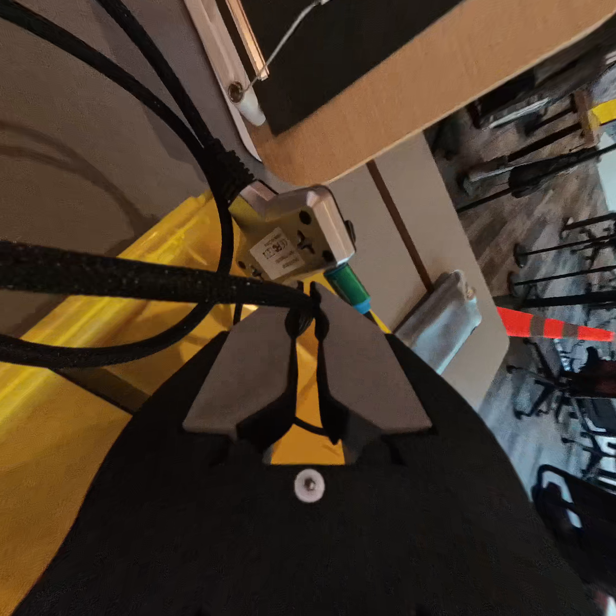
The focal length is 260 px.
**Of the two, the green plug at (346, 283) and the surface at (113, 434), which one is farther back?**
the surface at (113, 434)

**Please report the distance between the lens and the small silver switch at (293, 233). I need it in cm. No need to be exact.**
13 centimetres

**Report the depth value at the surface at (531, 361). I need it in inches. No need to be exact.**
95 inches

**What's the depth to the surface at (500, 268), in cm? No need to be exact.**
225 centimetres

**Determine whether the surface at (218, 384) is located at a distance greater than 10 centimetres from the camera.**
no

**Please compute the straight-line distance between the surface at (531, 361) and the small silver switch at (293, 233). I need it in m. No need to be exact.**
3.14 metres

